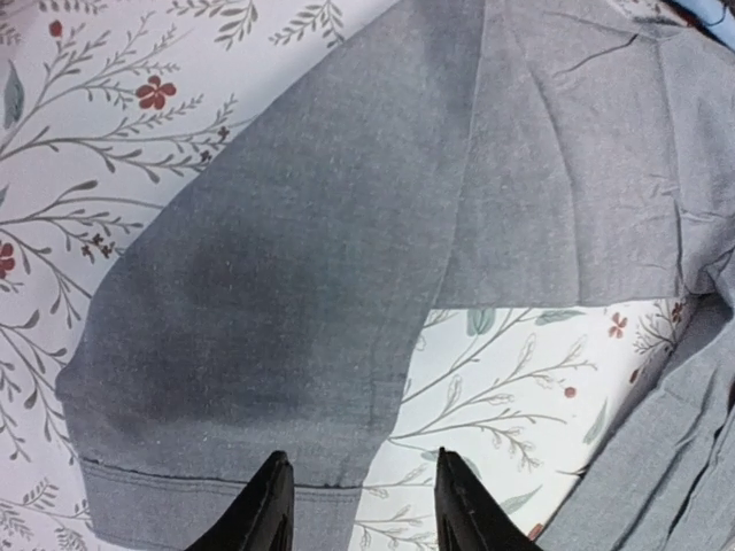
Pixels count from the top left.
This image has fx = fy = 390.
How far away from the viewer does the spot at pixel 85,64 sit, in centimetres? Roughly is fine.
Roughly 11 centimetres from the viewpoint.

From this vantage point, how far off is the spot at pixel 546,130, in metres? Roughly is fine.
Its depth is about 0.15 metres.

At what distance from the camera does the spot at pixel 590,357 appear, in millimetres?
Approximately 164 millimetres.

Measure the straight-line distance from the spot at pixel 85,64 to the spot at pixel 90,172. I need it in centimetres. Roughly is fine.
I get 5 centimetres.

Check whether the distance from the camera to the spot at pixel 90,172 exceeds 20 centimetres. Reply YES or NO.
NO

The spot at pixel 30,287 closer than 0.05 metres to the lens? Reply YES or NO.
NO

